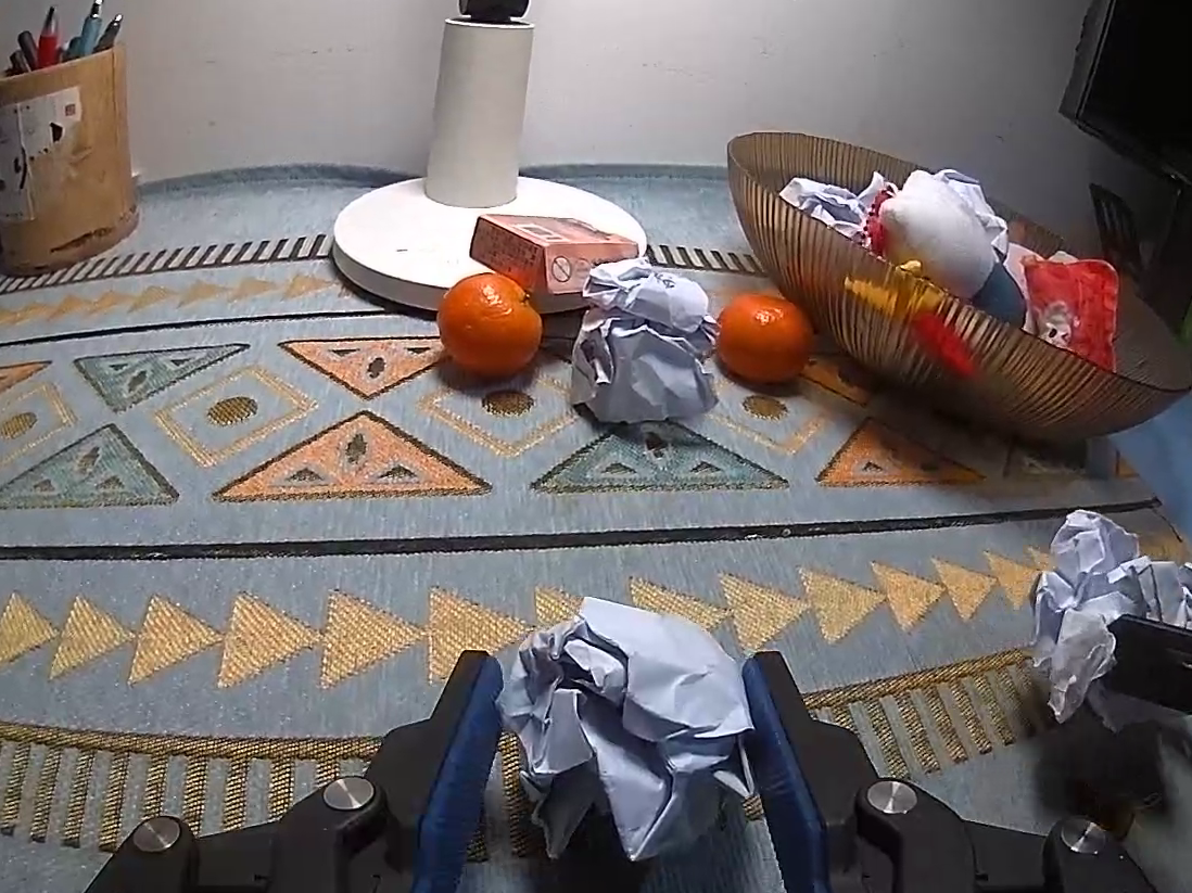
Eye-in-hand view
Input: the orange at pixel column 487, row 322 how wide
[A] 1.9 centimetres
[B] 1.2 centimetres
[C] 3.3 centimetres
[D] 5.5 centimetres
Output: C
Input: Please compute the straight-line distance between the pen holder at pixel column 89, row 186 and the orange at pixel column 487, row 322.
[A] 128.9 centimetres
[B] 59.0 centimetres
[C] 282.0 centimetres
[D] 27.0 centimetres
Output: D
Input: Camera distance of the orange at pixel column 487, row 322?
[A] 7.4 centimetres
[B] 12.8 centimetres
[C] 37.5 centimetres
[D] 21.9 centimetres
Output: D
